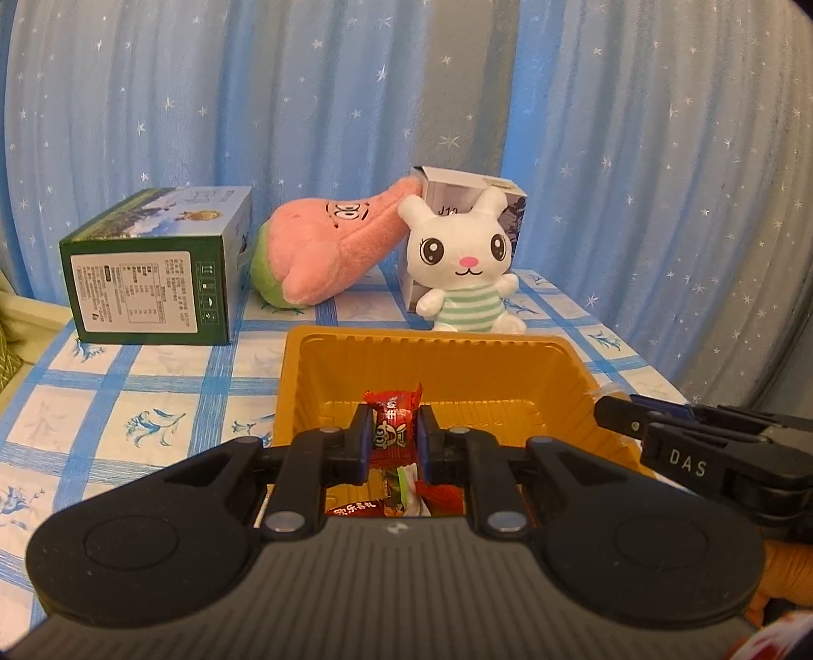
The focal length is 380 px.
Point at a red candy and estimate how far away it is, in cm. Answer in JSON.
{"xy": [394, 408], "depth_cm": 14.9}
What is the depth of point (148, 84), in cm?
52.0
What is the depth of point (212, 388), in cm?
33.9
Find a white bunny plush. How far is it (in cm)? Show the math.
Position in the image: (458, 255)
Edge pixels: (409, 273), (510, 258)
Size in pixels = √((510 - 409)² + (273 - 258)²) = 102 px
Physical size ≈ 12.0 cm
Distance = focal length × physical size / size in pixels = 380 × 12.0 / 102 = 44.7 cm
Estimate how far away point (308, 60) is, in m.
0.55
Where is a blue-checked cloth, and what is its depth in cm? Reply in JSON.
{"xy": [97, 418], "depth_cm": 26.6}
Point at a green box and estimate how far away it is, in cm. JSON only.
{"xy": [153, 271], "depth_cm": 33.4}
